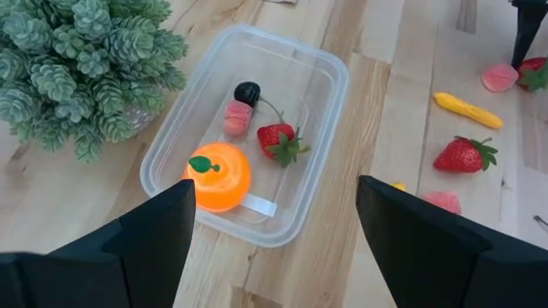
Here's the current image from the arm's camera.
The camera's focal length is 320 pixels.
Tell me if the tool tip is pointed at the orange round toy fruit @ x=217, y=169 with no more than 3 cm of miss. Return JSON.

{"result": false}

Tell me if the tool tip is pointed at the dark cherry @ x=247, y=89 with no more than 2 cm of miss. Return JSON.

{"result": true}

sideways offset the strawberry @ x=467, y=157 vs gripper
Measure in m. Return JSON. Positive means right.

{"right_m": 0.182}

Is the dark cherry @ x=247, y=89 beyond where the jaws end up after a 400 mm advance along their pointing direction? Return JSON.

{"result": false}

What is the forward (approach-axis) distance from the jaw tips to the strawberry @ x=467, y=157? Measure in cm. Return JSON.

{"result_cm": 15.2}

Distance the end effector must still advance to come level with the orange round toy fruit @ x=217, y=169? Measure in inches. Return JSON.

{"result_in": 4.5}

